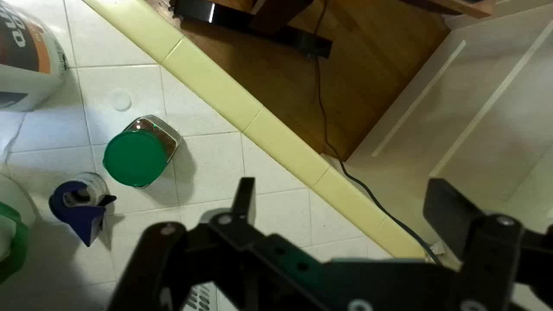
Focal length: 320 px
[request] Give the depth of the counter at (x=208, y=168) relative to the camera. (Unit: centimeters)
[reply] 52.6 cm
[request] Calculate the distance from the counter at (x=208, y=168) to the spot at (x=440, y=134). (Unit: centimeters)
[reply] 99.7 cm
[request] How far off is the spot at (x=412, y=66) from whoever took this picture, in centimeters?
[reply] 164.9 cm
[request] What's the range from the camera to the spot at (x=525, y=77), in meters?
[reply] 1.036 m
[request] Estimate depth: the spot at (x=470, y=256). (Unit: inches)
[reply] 3.5 in
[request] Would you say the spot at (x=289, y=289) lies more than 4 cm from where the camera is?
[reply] yes
